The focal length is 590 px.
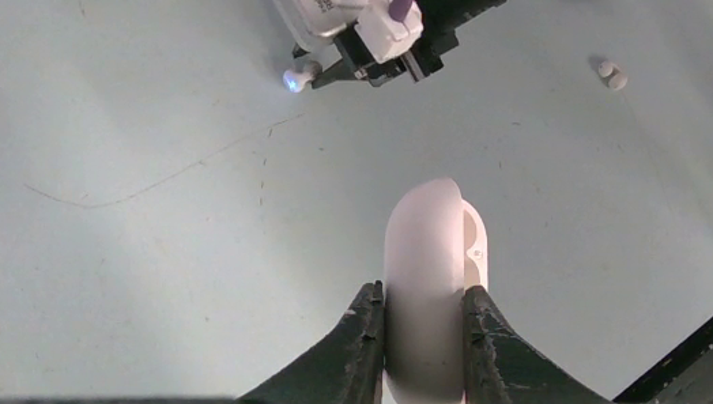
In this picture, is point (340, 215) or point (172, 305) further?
point (340, 215)

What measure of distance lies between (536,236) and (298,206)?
19.2 centimetres

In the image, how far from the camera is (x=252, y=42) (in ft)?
1.320

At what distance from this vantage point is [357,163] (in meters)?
0.415

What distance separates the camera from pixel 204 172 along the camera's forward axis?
38.3cm

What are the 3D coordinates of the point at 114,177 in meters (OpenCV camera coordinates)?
(-0.140, -0.014, 0.366)

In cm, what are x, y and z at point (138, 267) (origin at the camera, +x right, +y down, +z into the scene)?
(-12.7, 3.9, 36.4)

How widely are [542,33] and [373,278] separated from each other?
25.2 centimetres

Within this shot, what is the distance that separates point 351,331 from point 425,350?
1.5 centimetres

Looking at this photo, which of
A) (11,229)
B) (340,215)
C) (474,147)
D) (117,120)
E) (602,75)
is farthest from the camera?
(602,75)

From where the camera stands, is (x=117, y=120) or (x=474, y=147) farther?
(x=474, y=147)

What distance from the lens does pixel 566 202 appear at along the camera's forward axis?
468 mm

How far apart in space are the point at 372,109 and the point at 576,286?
0.720 ft

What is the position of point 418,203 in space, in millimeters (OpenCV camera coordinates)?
(14, 0, 133)

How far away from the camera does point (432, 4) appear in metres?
0.298

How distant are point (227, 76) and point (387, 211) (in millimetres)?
137

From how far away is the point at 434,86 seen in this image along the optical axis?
441mm

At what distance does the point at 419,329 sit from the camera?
0.357 feet

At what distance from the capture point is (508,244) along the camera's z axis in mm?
445

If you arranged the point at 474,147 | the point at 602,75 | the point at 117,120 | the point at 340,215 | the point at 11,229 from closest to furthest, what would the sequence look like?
the point at 11,229, the point at 117,120, the point at 340,215, the point at 474,147, the point at 602,75

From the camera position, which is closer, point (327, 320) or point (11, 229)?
point (11, 229)

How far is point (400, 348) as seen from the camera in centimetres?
9.9

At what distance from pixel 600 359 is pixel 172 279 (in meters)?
0.337
